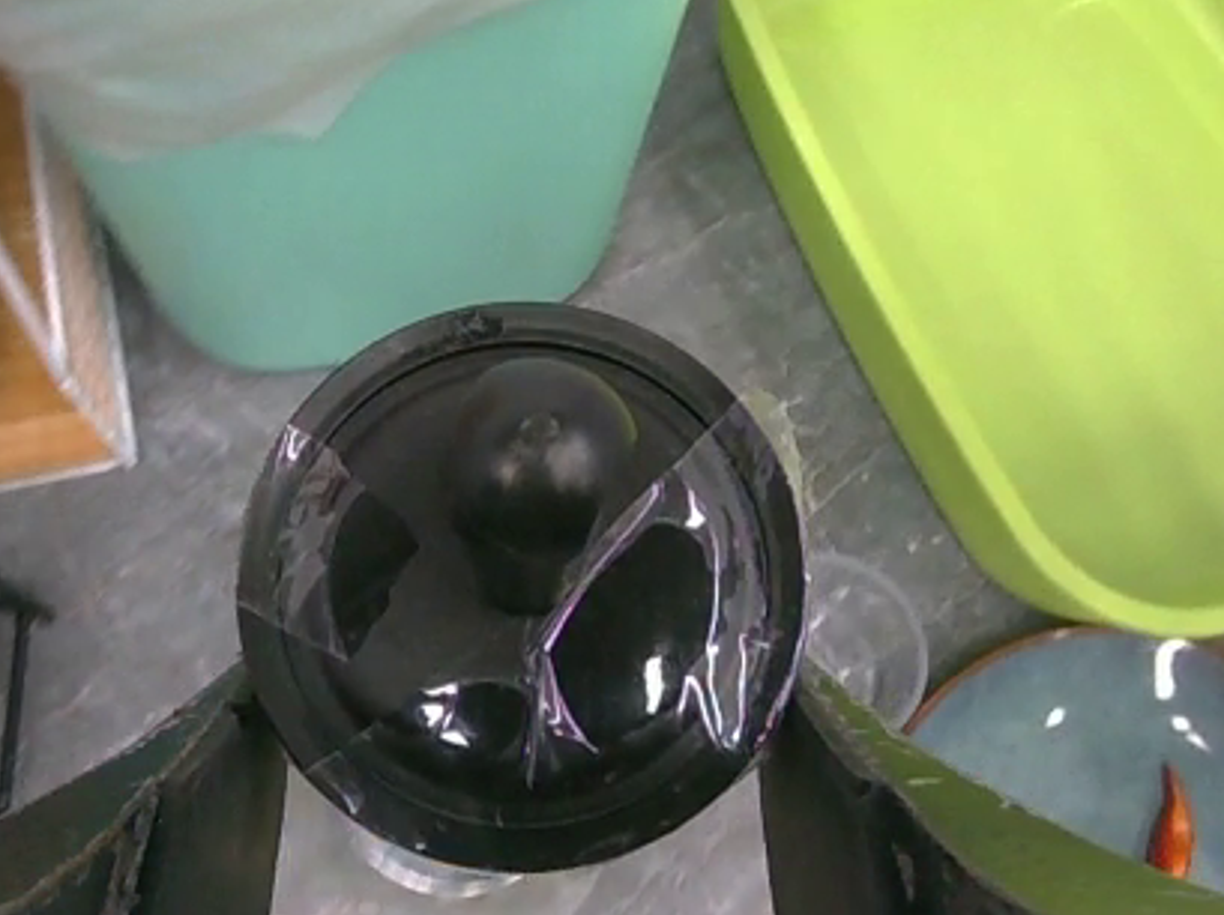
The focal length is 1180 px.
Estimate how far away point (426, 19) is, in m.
0.26
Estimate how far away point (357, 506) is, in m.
0.12
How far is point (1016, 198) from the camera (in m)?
0.51
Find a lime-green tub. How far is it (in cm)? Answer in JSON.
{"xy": [1114, 97], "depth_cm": 52.5}
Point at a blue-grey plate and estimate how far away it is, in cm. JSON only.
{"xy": [1069, 719], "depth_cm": 42.7}
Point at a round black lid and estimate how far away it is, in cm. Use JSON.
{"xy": [522, 578], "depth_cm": 11.6}
